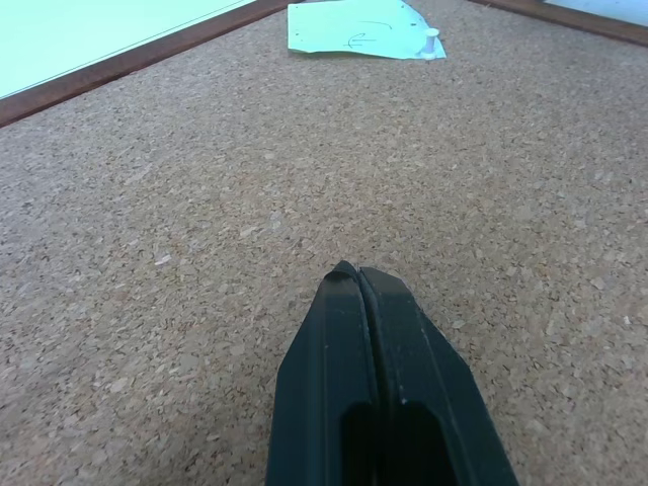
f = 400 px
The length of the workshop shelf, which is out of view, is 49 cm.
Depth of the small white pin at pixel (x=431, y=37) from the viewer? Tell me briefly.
I'd estimate 19.2 cm.
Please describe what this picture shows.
The picture shows a speckled, cork-like surface with brown edging, a pale green piece of paper with a white pin at its corner, and a pair of black gripper fingers in the foreground.
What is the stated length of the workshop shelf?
The stated length of the workshop shelf is 49 cm.
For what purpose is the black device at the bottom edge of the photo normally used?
It is normally used for grasping and holding objects.
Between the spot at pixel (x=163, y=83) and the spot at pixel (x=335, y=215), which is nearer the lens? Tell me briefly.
The spot at pixel (x=335, y=215), I think.
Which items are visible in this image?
The visible items are a cork-like board with brown edging, a pale green piece of paper, a small white pin and black gripper fingers.
